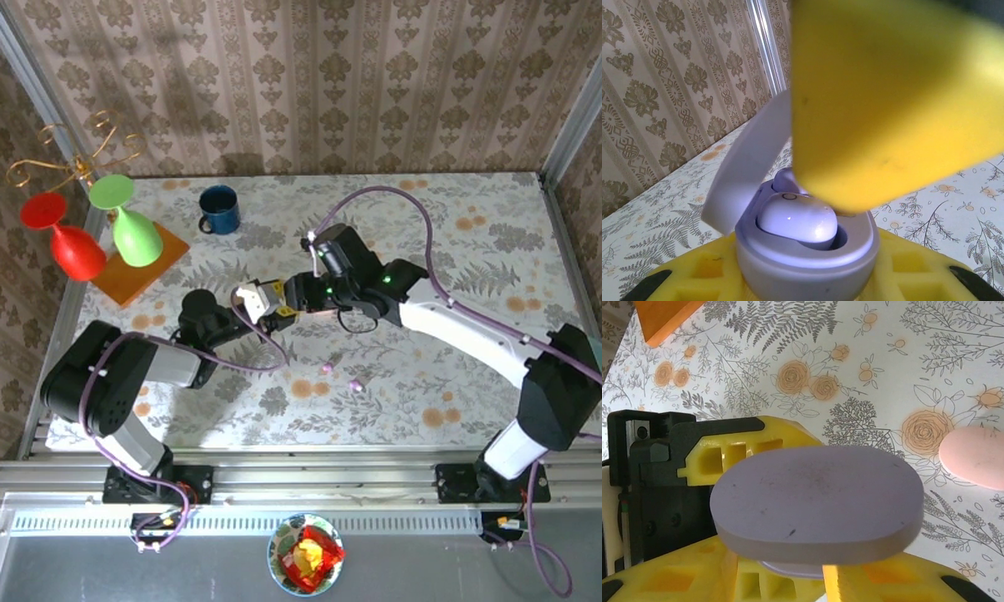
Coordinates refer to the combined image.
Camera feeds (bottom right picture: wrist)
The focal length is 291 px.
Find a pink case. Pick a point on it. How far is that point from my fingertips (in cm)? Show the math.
Where the fingertips would meet: at (779, 546), depth ≈ 9.3 cm
Pink case: at (979, 453), depth ≈ 20.6 cm
Forward = object depth - fingertip depth = 20.6 - 9.3 = 11.3 cm
Right of the fingertips ≈ 14.4 cm
Down from the fingertips ≈ -2.3 cm
Total distance = √(forward² + right² + down²) = √(11.3² + 14.4² + (-2.3)²) = 18.4 cm
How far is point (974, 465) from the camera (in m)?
0.206
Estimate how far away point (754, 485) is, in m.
0.083
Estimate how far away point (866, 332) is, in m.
0.291
